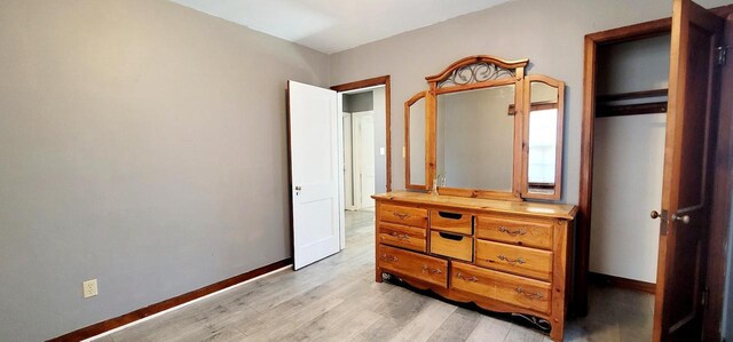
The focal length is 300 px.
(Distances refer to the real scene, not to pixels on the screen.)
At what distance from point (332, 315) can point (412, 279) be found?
2.35 ft

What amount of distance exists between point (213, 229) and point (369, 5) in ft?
7.47

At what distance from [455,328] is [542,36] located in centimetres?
219

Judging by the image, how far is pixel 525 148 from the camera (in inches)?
90.7

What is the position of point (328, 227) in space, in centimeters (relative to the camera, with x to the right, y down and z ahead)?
(-44, 64, 346)

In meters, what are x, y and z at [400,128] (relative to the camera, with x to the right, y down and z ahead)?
(0.34, -0.43, 3.03)

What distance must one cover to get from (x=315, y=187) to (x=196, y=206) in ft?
3.79

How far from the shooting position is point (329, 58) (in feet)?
11.8

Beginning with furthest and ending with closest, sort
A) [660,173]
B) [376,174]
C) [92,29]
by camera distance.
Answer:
[376,174] > [660,173] > [92,29]

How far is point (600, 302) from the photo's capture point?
2.36 metres

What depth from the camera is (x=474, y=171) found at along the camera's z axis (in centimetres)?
260

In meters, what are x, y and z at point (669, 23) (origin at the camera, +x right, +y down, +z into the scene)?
(1.84, -0.90, 1.82)

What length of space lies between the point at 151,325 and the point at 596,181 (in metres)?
3.75

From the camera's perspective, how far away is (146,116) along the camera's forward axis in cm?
220

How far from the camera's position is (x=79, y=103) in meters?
1.92

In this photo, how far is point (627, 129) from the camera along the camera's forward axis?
2.53 m

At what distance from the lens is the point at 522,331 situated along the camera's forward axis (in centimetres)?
199

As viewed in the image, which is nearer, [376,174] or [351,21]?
[351,21]

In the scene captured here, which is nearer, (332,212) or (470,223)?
(470,223)

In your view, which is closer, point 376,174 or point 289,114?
point 289,114

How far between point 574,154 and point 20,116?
11.5ft

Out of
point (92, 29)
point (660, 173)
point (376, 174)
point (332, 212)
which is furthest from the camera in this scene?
point (376, 174)

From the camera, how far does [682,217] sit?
1485mm
